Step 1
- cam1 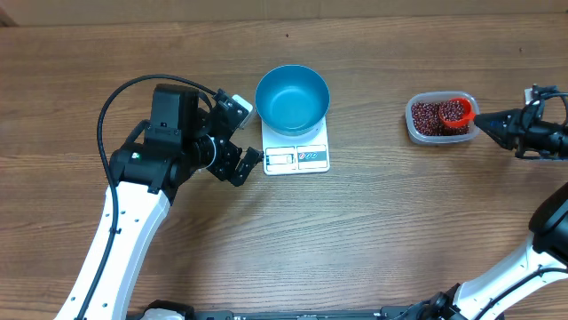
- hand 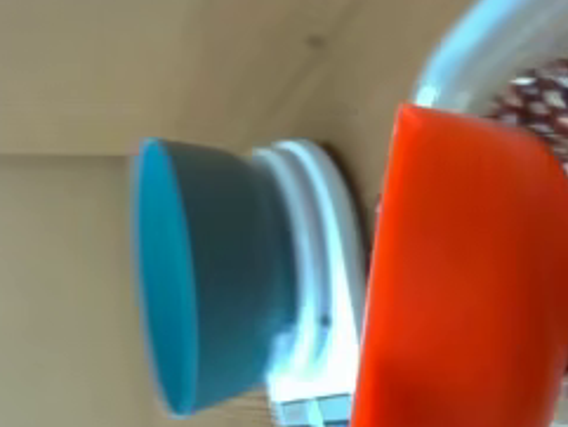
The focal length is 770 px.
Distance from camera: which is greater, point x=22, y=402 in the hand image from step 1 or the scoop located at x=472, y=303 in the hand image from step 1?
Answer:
point x=22, y=402 in the hand image from step 1
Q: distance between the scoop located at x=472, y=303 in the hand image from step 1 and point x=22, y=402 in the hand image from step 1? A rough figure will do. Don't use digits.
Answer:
one hundred seventeen centimetres
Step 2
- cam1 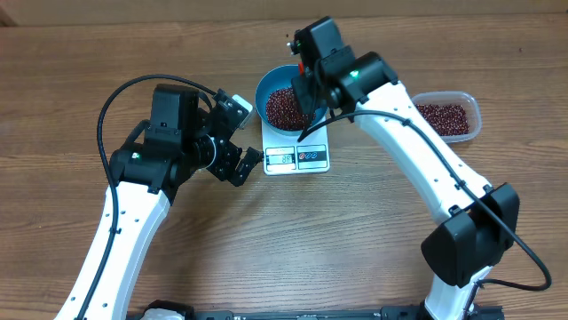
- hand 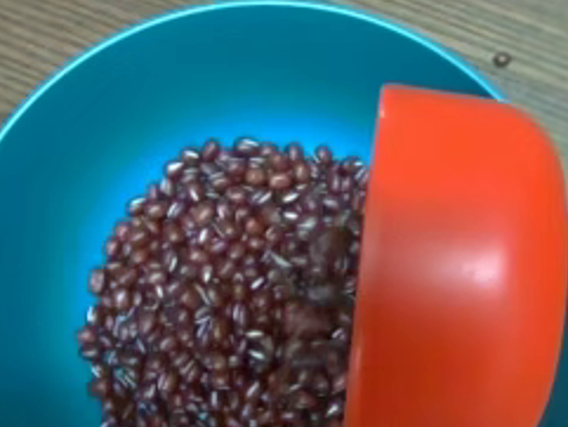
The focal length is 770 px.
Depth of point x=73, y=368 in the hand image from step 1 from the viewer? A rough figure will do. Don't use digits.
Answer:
one hundred nineteen centimetres
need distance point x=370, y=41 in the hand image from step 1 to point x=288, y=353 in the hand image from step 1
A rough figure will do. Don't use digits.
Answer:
eighteen centimetres
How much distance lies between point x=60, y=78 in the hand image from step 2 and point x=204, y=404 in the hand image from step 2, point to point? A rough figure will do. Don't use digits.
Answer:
eleven centimetres
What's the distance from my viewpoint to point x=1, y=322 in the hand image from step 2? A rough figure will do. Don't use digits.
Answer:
twenty-two centimetres
